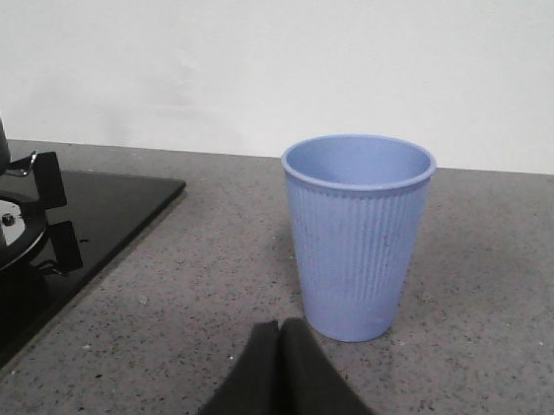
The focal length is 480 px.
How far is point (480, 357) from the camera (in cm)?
27.5
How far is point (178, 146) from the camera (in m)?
0.590
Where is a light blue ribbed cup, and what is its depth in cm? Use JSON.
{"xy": [356, 215], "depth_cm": 23.5}
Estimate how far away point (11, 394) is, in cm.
25.7
